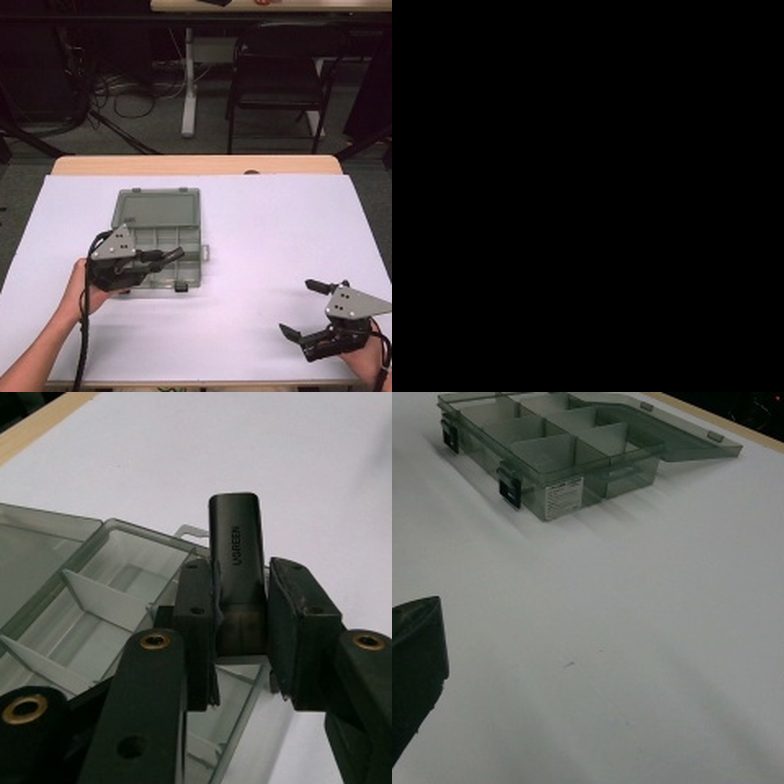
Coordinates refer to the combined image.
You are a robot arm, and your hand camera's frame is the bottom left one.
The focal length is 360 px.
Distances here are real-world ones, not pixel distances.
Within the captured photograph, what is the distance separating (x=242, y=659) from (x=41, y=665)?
130 mm

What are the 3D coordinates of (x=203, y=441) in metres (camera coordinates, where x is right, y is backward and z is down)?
(0.008, -0.359, -0.148)

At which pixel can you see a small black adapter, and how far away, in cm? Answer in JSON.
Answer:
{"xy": [235, 556], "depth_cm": 10.5}

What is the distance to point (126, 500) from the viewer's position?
12.19 inches

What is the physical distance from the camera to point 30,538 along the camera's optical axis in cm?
28.1

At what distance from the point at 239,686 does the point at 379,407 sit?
35.8 centimetres

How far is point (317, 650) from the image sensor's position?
0.077 metres

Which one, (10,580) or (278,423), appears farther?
(278,423)

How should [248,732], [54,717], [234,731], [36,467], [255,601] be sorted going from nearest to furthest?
[54,717] < [255,601] < [234,731] < [248,732] < [36,467]

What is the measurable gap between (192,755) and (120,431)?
1.099 ft

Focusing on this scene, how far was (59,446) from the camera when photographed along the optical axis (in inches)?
14.74

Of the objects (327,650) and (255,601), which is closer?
(327,650)

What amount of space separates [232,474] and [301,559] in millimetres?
116

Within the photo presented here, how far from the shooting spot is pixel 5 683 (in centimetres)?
20.9

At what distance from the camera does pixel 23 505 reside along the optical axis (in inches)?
12.56

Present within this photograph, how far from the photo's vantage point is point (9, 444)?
0.390 meters

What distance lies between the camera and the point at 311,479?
0.307 m

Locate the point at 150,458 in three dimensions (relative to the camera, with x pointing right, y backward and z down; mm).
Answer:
(-43, -347, -126)
